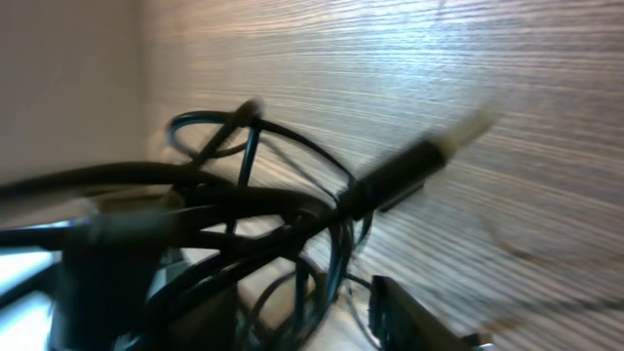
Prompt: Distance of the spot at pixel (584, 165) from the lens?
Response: 14.9cm

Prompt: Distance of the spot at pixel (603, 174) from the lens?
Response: 14.5cm

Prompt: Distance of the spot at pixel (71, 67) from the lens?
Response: 65.5cm

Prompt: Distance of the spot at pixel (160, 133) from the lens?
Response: 66.1cm

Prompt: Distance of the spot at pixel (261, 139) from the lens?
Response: 36.4cm

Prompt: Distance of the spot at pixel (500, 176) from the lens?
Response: 17.8cm

